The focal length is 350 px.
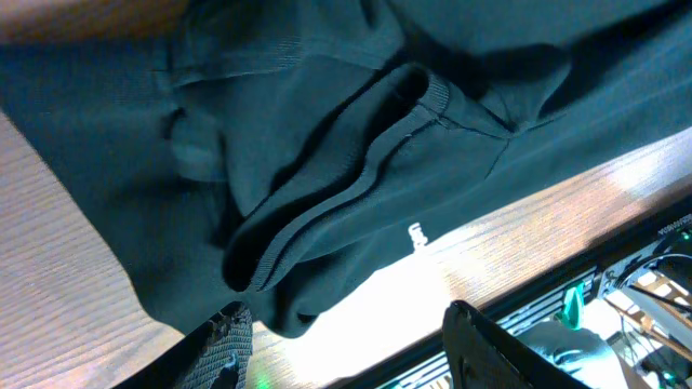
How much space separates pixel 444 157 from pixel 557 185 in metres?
0.181

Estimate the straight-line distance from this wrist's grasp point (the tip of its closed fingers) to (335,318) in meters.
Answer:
0.227

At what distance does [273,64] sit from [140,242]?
123 mm

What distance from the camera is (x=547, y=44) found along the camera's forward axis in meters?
0.217

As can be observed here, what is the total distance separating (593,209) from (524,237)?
0.084 m

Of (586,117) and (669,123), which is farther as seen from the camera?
(669,123)

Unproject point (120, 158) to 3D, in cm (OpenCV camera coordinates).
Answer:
(-11.0, -1.8, 16.8)

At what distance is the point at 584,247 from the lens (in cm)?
39.5

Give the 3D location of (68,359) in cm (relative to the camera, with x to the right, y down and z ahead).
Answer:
(-18.8, 11.1, 23.4)

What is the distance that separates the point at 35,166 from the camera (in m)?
0.164

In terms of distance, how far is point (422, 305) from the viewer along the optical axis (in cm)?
34.6

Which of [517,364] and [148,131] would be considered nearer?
[517,364]

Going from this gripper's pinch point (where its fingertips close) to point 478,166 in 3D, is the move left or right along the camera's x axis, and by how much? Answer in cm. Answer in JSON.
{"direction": "right", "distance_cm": 7.7}

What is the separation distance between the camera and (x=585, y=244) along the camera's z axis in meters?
0.393

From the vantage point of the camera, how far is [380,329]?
1.128 ft

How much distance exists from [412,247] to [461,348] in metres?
0.182

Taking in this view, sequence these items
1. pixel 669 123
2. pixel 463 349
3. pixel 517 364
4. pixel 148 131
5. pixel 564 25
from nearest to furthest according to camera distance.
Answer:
1. pixel 517 364
2. pixel 463 349
3. pixel 148 131
4. pixel 564 25
5. pixel 669 123

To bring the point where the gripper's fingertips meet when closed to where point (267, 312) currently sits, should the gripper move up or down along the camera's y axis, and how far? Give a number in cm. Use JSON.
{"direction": "down", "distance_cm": 4.1}

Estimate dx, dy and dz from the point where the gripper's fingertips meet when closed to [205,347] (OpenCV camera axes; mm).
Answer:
(-26, -4, -28)

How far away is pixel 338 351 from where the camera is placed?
13.43 inches

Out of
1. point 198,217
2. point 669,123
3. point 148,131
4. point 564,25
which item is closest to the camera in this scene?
point 148,131

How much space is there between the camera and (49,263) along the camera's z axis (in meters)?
0.192

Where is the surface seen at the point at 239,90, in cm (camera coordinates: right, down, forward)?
(-4.6, -4.5, 14.9)

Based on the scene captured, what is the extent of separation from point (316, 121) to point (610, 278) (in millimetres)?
410

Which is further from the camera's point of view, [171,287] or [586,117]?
[586,117]

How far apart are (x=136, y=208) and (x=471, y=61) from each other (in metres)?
0.204

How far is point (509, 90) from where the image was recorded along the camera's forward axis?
19.3cm
